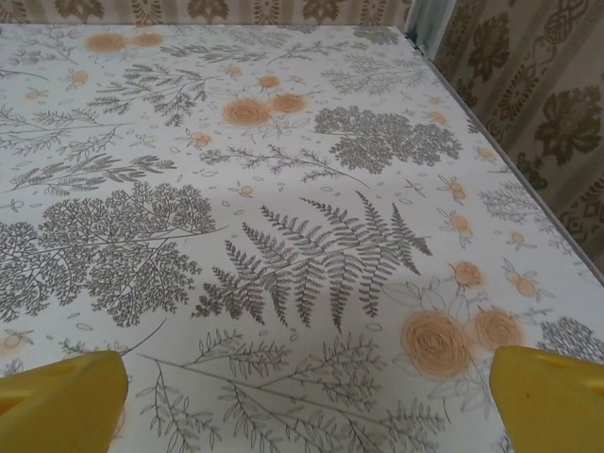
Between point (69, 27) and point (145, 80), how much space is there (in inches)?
5.19

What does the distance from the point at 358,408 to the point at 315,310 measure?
0.056m

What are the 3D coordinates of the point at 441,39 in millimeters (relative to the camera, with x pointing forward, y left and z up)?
(495, -185, 253)

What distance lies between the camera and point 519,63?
374 millimetres

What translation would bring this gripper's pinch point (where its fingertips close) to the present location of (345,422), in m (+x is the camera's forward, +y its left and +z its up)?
(0.086, -0.019, -0.060)

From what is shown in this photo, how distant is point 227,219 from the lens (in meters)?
0.249

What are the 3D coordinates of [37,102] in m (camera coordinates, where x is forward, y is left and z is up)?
(0.304, 0.223, 0.103)

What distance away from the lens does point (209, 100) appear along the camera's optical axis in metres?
0.330

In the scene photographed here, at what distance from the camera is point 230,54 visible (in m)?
0.385

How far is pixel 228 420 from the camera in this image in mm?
175

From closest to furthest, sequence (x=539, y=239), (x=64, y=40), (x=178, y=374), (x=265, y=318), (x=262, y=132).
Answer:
(x=178, y=374), (x=265, y=318), (x=539, y=239), (x=262, y=132), (x=64, y=40)

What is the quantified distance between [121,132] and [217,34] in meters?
0.188

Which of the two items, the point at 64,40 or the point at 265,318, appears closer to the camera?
the point at 265,318

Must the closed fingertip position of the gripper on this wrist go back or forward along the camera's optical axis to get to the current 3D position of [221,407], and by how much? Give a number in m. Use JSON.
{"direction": "forward", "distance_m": 0.084}

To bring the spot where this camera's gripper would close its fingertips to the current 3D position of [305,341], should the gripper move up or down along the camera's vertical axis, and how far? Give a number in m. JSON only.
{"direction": "down", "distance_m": 0.028}

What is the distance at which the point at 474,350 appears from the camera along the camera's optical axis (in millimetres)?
209

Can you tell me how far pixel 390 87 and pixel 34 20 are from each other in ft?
1.323

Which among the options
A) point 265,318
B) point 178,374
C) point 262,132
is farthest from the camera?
point 262,132

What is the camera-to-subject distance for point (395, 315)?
21.8 cm

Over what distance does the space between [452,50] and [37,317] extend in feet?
1.704

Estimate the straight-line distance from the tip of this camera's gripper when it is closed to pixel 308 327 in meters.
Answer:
0.116

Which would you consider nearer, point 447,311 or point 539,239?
point 447,311

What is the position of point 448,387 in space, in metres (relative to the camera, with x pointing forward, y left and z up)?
(0.195, -0.077, -0.086)

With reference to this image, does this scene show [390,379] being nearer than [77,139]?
Yes

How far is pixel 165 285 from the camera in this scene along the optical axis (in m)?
0.214

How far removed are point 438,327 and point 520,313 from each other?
0.057 m

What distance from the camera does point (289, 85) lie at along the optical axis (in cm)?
35.9
